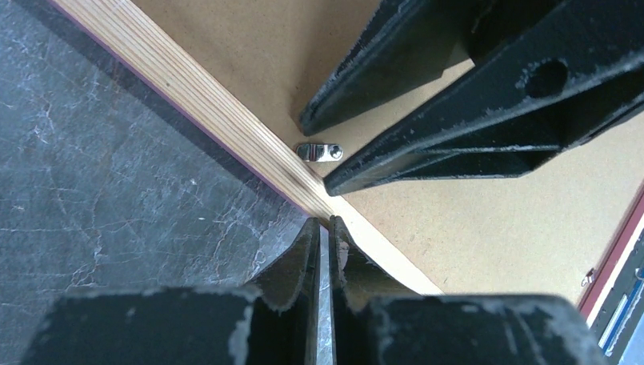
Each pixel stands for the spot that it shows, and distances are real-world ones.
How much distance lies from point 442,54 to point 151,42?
0.100 meters

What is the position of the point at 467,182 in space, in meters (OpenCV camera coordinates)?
(0.087, 0.000, 0.206)

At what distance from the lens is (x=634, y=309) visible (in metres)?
0.411

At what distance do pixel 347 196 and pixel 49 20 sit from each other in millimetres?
126

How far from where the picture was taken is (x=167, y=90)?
110 mm

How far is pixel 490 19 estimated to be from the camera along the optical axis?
12.1 cm

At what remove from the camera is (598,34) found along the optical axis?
0.067m

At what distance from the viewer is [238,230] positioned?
5.98 inches

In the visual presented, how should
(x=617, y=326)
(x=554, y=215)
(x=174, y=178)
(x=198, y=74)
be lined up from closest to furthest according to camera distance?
(x=198, y=74)
(x=174, y=178)
(x=554, y=215)
(x=617, y=326)

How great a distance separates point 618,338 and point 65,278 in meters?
0.545

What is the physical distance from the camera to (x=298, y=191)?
0.139 metres

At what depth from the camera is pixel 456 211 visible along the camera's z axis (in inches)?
8.06

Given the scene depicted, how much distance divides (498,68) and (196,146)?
10.8cm

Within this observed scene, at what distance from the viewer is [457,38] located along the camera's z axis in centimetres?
12.3

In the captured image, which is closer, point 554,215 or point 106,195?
point 106,195

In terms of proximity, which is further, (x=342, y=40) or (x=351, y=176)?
(x=342, y=40)

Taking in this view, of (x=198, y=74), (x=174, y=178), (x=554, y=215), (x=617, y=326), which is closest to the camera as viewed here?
(x=198, y=74)

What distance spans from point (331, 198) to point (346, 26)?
2.96 inches

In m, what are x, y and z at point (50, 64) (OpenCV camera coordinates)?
(-0.087, -0.038, 0.111)

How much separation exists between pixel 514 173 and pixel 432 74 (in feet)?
0.165

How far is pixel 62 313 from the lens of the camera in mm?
33

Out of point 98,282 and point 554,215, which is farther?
point 554,215

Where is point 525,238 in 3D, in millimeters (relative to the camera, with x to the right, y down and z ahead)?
(148, 41, 248)
